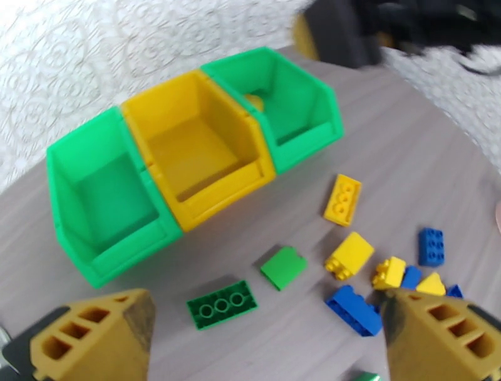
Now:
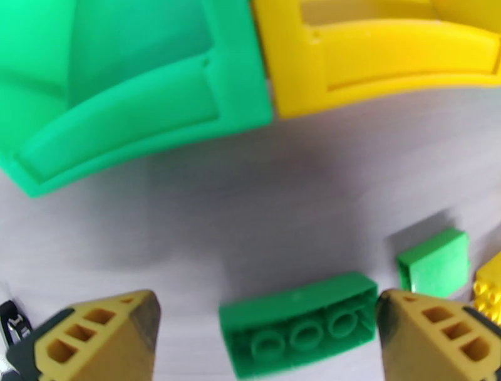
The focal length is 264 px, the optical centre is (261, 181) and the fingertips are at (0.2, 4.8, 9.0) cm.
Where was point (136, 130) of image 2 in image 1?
[140, 247]
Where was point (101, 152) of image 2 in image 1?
[126, 259]
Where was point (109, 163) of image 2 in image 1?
[130, 263]
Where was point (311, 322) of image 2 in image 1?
[222, 298]
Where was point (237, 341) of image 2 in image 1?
[193, 307]
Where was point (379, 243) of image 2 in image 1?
[249, 267]
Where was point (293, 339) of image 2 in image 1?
[216, 307]
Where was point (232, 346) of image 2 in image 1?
[192, 310]
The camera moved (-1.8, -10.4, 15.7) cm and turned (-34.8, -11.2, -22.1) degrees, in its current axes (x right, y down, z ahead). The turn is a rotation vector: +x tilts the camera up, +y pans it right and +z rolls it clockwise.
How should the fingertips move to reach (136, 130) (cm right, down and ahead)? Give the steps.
In image 1: (140, 247)
Lens distortion: too large to triangulate
Depth by eye ≈ 7.5 cm
Right of the camera ≈ -4.0 cm
Down from the camera ≈ -1.6 cm
From the fingertips = (right, down, depth) - fingertips = (-4.0, -1.6, 7.5) - (0.2, 4.8, 9.0) = (-4.2, -6.4, -1.5) cm
Would closing now pinch that exact spot? no
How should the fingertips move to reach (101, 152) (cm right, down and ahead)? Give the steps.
In image 1: (126, 259)
Lens distortion: too large to triangulate
Depth by eye ≈ 7.8 cm
Right of the camera ≈ -5.7 cm
Down from the camera ≈ -1.0 cm
From the fingertips = (right, down, depth) - fingertips = (-5.7, -1.0, 7.8) - (0.2, 4.8, 9.0) = (-5.9, -5.8, -1.2) cm
Would closing now pinch that exact spot? no
